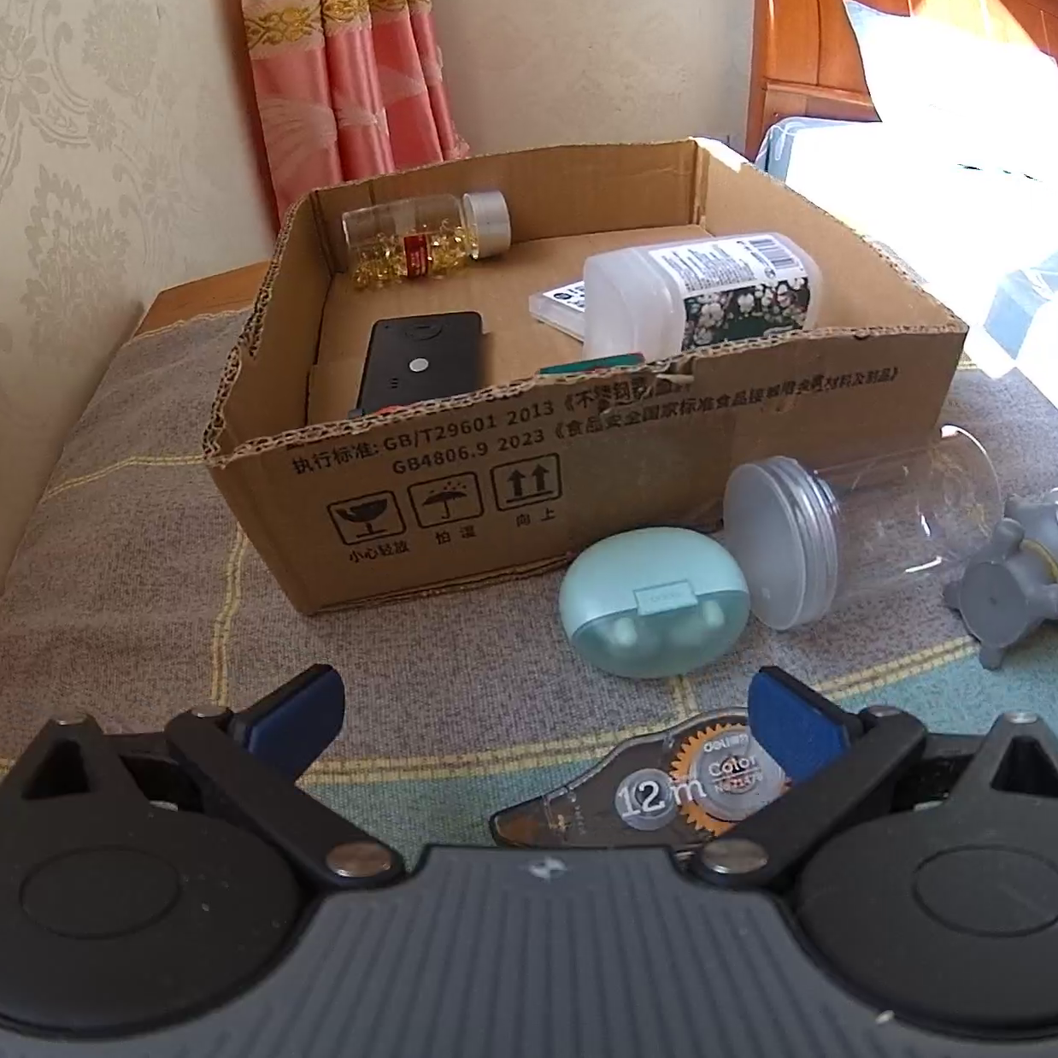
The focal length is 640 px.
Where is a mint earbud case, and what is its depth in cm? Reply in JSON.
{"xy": [653, 602], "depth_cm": 18.4}
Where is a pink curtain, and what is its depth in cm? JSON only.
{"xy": [349, 59], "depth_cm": 61.2}
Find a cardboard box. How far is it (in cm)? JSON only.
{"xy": [469, 495], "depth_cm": 18.3}
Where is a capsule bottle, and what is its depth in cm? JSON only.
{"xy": [426, 234], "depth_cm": 31.5}
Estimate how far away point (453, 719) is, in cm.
18.6
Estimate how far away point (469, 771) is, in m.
0.17
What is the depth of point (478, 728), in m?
0.18
